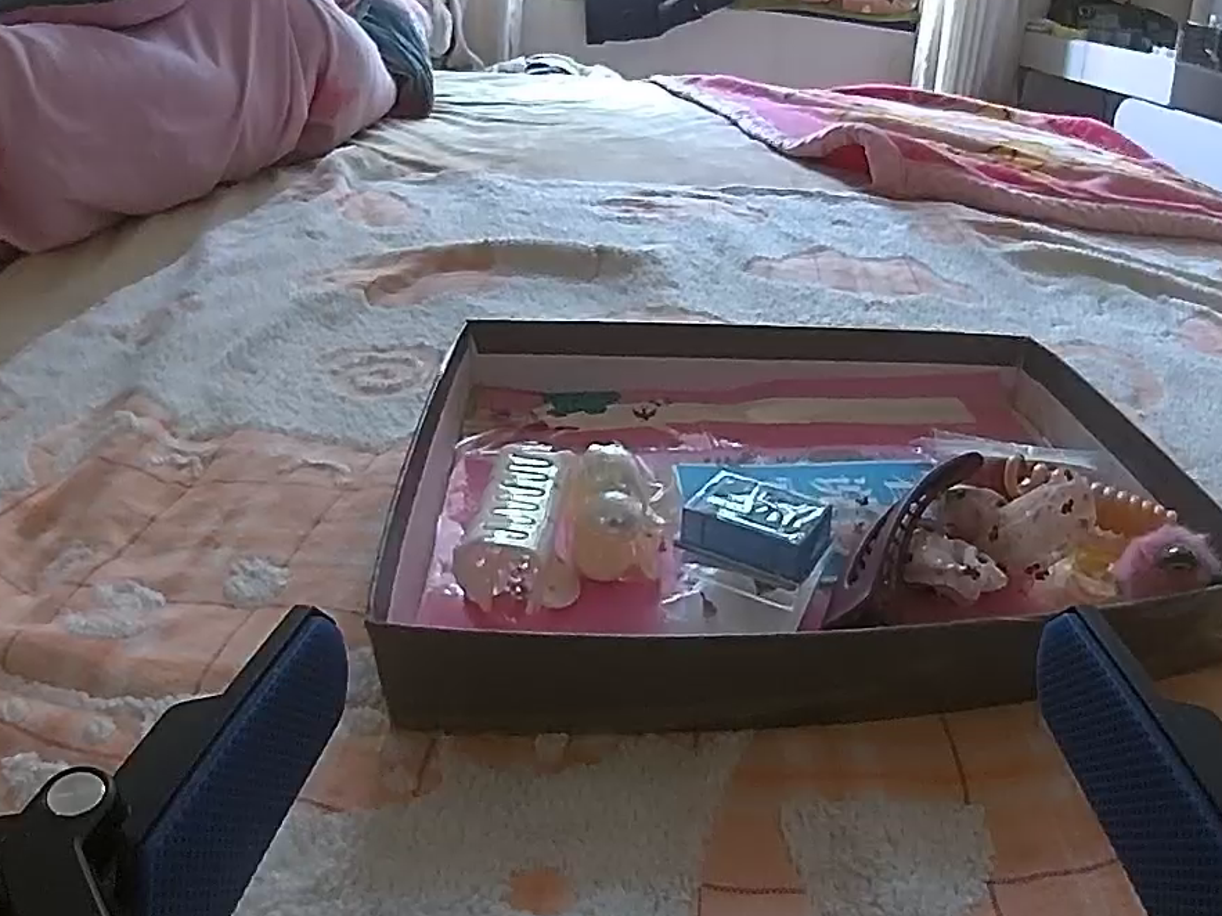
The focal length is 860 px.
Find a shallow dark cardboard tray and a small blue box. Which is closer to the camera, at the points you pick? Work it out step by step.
Shallow dark cardboard tray: at (453, 680), depth ≈ 21.4 cm
Small blue box: at (753, 525), depth ≈ 25.7 cm
Comparison: 21.4 < 25.7
Closer to the camera: shallow dark cardboard tray
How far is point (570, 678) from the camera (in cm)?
21.6
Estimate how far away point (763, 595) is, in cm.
26.1
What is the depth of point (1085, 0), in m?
2.665
